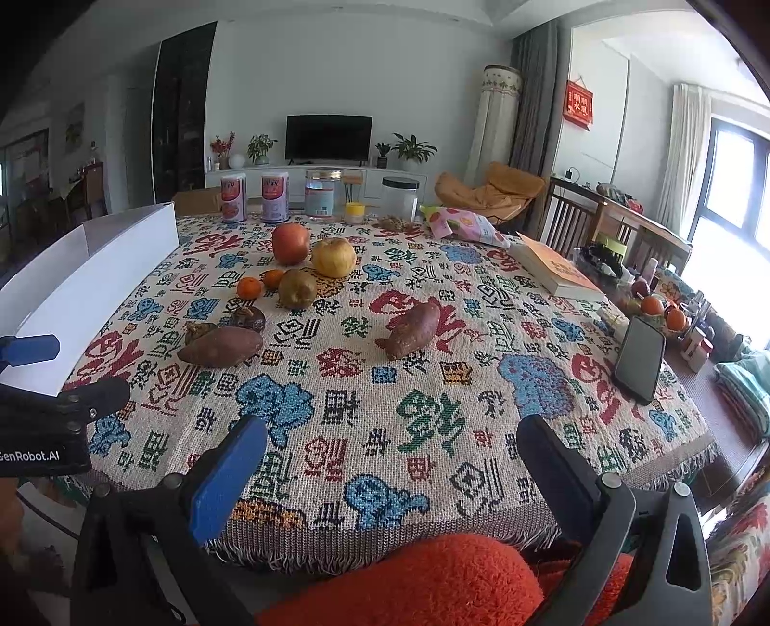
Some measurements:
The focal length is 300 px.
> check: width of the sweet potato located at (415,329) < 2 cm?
Nope.
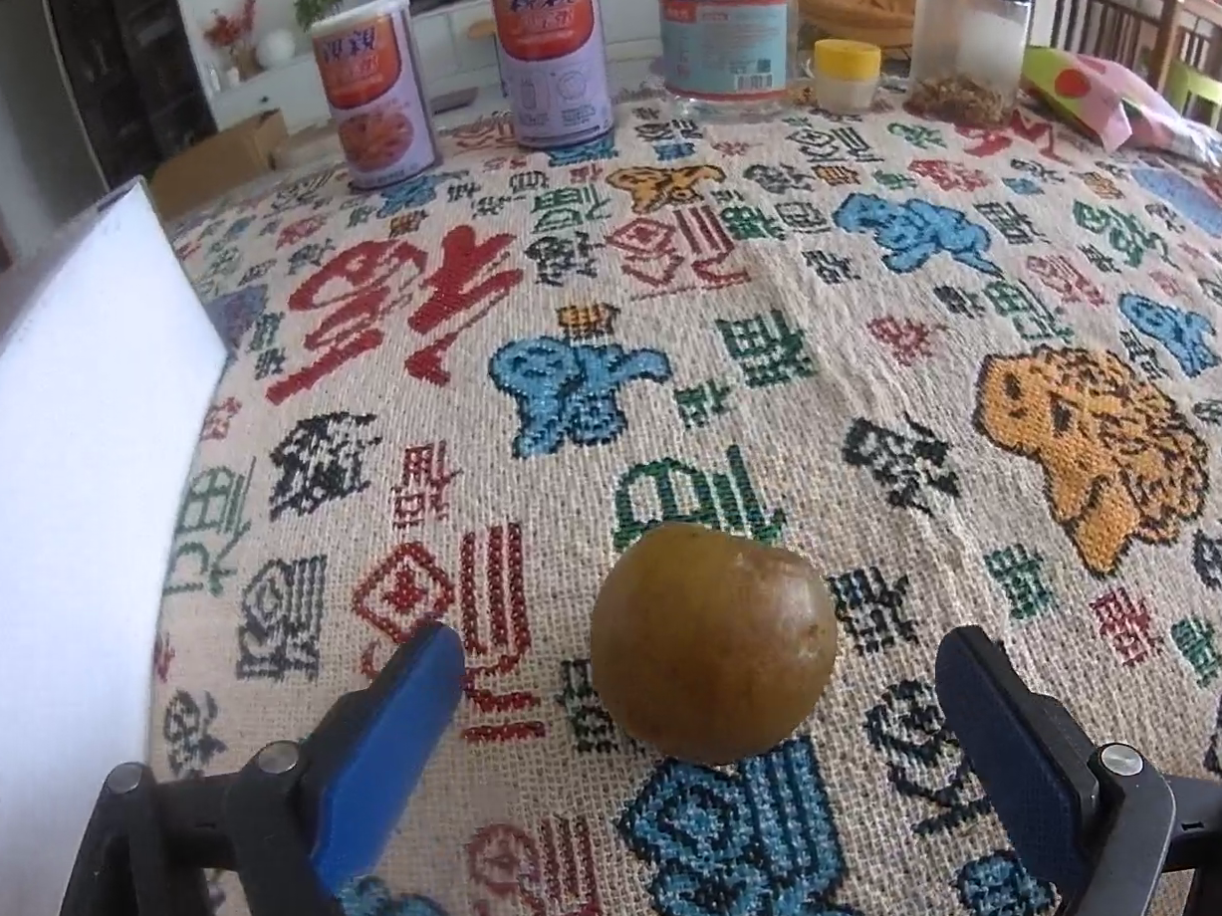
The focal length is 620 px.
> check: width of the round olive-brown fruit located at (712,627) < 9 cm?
Yep.
